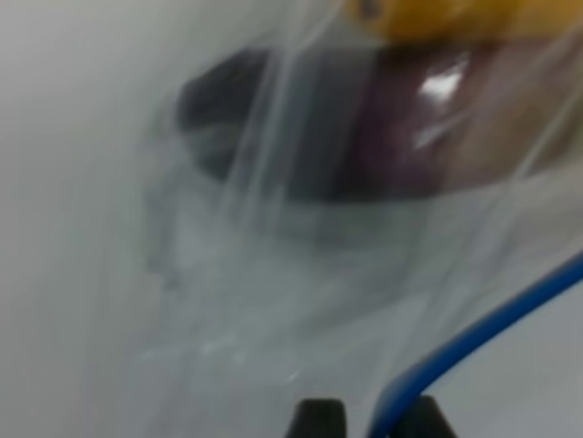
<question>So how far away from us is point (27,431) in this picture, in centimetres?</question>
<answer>25.4 cm</answer>
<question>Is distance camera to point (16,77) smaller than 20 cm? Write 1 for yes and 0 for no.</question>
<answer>0</answer>
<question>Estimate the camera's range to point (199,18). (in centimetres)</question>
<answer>24.7 cm</answer>
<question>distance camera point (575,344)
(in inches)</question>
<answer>7.8 in</answer>
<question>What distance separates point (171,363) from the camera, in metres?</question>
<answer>0.243 m</answer>
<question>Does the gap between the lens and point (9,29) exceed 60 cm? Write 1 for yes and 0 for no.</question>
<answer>0</answer>
